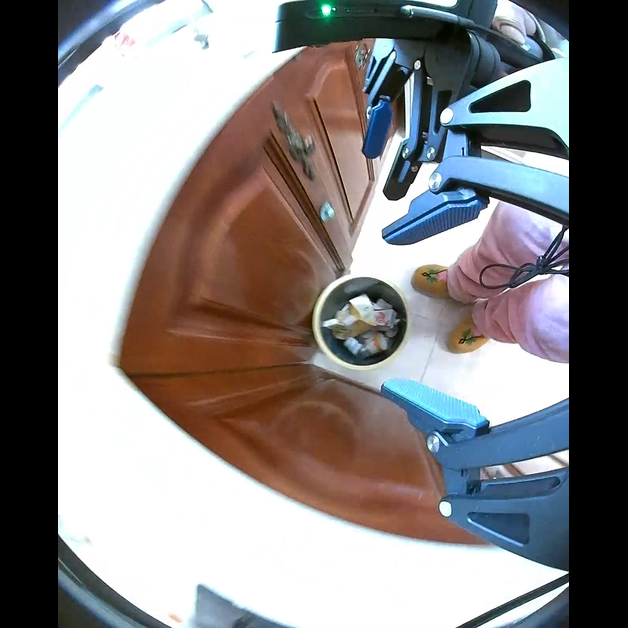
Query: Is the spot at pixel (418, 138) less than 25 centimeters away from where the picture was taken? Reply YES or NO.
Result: YES
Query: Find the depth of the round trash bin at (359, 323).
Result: Roughly 66.0 centimeters
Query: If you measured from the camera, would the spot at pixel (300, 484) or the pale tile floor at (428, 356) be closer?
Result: The spot at pixel (300, 484)
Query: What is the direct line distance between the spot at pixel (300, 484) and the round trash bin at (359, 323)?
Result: Roughly 55.4 centimeters
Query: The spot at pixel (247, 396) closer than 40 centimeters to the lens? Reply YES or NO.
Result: YES
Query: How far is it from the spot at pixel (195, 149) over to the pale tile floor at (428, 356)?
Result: Roughly 77.5 centimeters
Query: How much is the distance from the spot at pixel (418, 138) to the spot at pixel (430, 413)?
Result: Roughly 13.7 centimeters
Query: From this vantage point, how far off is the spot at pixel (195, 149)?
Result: Roughly 14.2 centimeters
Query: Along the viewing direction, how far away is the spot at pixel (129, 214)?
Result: Roughly 12.3 centimeters
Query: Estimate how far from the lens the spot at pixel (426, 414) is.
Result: Roughly 8.0 centimeters
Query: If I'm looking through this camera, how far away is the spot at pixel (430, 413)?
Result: Roughly 7.8 centimeters
